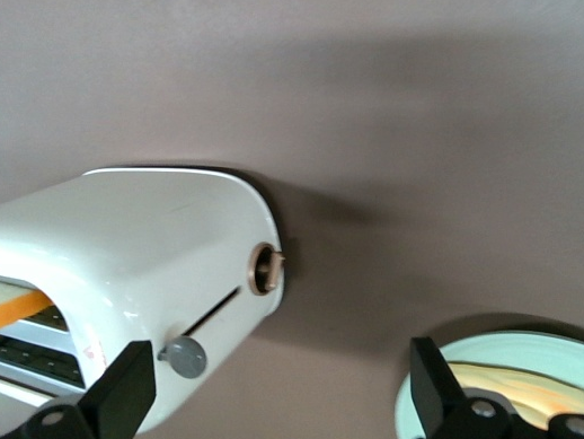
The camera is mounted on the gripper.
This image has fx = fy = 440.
Tell me how to nudge the arm so it's aiming right at the toaster button at 185,356. Measure in m.
=> Needs 0.059 metres to the left and 0.046 metres down to point at the toaster button at 185,356.
Quick check: fingertips to the toaster button at 185,356, along the approach axis, how far? Measure in m.
=> Looks like 0.069 metres.
